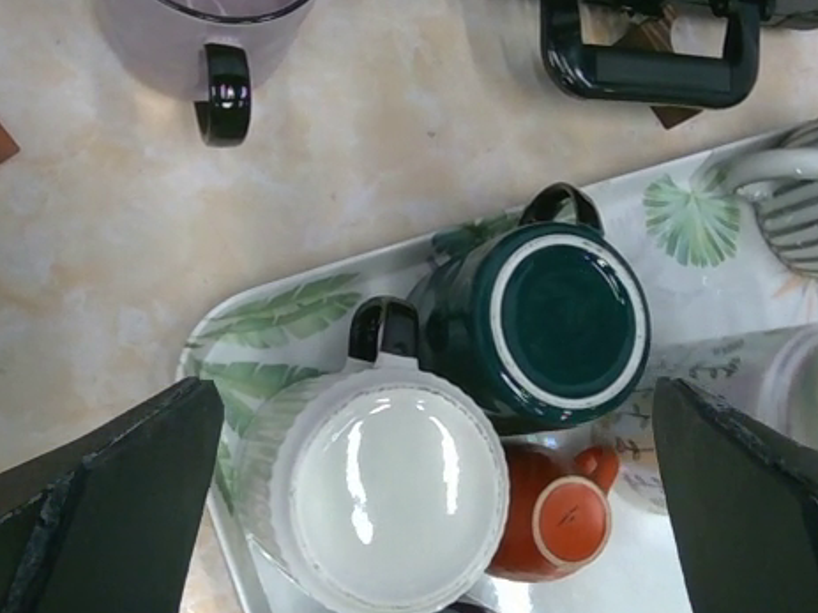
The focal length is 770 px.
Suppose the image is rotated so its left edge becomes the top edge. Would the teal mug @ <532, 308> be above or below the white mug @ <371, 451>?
Below
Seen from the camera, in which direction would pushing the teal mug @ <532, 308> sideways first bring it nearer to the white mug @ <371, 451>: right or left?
Left
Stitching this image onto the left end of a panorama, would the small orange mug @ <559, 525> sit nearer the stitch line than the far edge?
Yes
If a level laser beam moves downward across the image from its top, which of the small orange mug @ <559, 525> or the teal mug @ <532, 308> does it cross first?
The teal mug
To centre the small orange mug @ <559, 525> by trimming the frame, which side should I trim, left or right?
Left
